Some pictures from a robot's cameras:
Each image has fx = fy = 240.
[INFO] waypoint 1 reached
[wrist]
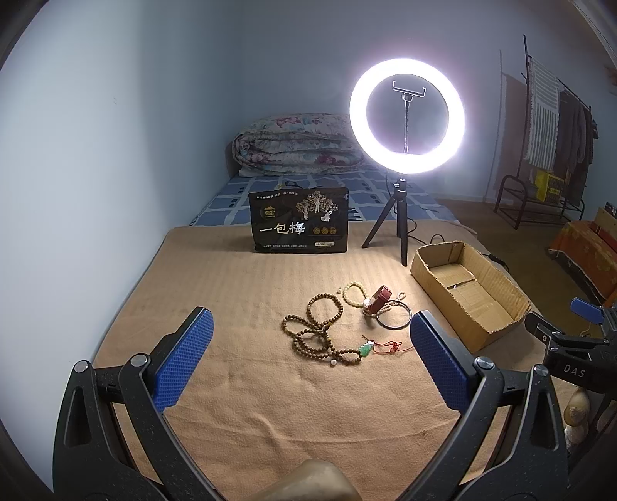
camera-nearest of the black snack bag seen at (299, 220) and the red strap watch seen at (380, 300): red strap watch
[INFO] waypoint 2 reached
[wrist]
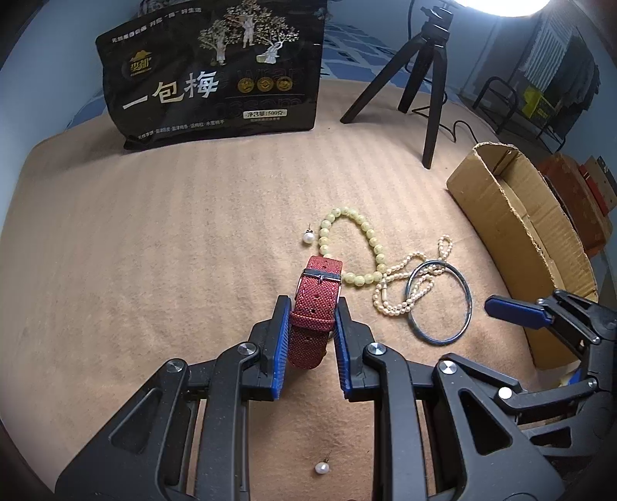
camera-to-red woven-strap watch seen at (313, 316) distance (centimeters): 10.3
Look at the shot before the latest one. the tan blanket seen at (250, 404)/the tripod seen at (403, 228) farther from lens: tripod
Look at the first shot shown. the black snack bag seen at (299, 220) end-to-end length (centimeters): 23.5
